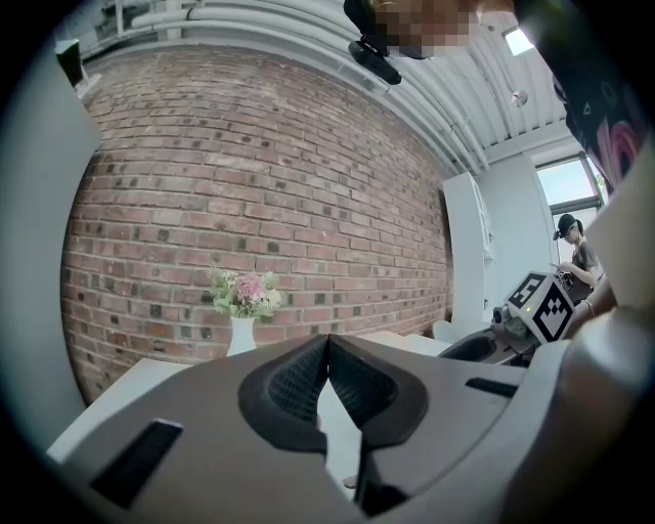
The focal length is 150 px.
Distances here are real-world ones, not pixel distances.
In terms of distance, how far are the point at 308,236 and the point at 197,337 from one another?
52.3 cm

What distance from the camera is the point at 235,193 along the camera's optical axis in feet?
1.544

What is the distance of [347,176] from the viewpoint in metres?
0.706

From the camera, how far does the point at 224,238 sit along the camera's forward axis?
44.8cm

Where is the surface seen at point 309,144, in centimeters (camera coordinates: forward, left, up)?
(62.3, 7.8, 53.6)

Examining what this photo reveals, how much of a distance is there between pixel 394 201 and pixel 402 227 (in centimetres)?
16.9

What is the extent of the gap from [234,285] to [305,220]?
0.354 meters

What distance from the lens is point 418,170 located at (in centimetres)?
108.4

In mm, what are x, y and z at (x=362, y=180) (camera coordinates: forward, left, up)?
(753, -193, 417)

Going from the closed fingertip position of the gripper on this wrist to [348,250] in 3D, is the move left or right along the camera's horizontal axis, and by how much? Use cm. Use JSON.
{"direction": "right", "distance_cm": 8.9}

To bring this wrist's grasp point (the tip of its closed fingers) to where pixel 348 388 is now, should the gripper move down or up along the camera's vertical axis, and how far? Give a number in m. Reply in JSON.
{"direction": "down", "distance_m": 0.022}

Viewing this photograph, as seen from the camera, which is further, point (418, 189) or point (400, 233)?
point (418, 189)

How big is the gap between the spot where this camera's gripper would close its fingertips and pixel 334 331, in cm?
54.8

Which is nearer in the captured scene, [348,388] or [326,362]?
[348,388]

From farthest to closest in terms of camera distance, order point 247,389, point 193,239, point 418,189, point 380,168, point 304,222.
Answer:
point 418,189, point 380,168, point 304,222, point 193,239, point 247,389

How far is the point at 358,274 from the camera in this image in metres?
0.683

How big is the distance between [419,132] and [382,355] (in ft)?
7.080

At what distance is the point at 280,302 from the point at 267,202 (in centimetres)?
36.2

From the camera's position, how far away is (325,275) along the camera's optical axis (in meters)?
0.606

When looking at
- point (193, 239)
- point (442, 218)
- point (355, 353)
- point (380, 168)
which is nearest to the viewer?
point (355, 353)

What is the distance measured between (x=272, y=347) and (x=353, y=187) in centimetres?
77.3

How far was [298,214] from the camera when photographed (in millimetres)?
573

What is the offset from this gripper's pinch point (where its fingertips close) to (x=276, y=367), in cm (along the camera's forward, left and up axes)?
(-5.1, 3.0, 0.5)

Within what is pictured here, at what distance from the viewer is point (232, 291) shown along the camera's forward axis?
1.089ft

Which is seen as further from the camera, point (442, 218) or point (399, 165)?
point (442, 218)

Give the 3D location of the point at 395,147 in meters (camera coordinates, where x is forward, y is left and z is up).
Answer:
(0.966, -0.525, 0.848)

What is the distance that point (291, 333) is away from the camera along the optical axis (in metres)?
0.521
